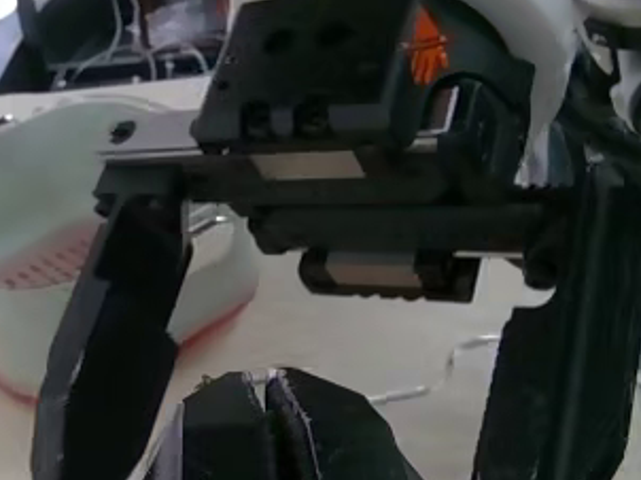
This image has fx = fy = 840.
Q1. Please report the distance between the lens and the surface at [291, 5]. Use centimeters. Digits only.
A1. 14.9

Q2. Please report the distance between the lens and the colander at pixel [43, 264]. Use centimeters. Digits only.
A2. 42.0

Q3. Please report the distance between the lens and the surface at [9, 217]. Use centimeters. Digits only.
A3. 42.7

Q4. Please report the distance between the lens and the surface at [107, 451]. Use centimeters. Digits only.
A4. 15.1

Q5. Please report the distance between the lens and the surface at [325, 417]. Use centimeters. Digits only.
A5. 7.7

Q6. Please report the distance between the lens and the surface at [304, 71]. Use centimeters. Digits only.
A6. 14.1

